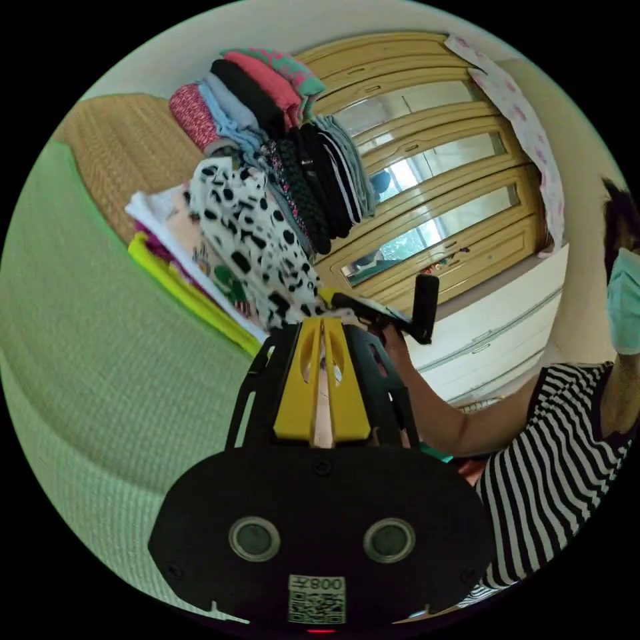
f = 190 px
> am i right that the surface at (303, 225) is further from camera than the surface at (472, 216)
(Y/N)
N
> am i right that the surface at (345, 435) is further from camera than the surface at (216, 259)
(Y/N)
N
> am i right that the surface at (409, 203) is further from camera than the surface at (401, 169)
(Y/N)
Y
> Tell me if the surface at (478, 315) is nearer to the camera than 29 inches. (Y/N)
N
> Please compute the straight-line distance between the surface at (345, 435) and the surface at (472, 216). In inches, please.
47.8 inches
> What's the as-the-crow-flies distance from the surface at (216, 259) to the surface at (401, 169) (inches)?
35.6 inches
